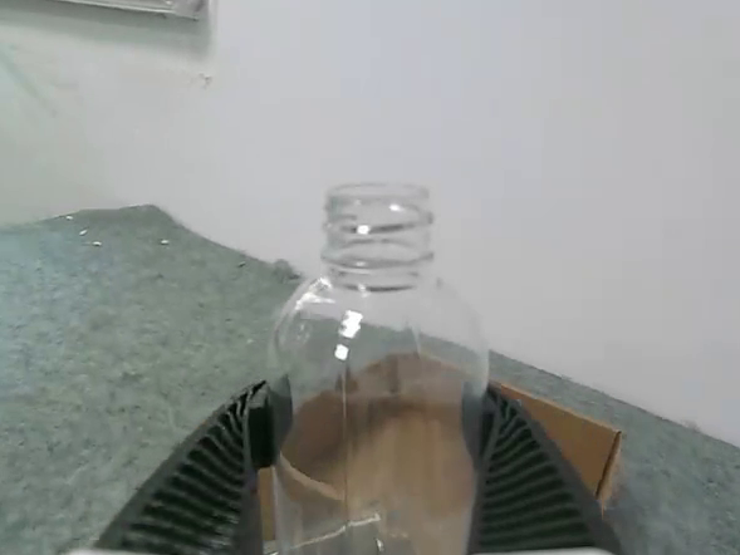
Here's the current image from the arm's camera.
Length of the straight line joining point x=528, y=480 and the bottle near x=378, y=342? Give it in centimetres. 3.7 centimetres.
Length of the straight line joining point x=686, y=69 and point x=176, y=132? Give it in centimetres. 61.3 centimetres.
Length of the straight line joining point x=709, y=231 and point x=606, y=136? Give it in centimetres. 11.4 centimetres.
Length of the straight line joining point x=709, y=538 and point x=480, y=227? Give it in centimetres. 32.2 centimetres.
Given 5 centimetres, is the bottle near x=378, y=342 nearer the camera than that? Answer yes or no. No.
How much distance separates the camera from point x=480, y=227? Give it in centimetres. 56.5 centimetres.
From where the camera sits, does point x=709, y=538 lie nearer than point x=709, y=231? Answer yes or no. Yes.
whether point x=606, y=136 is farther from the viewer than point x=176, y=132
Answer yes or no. No.
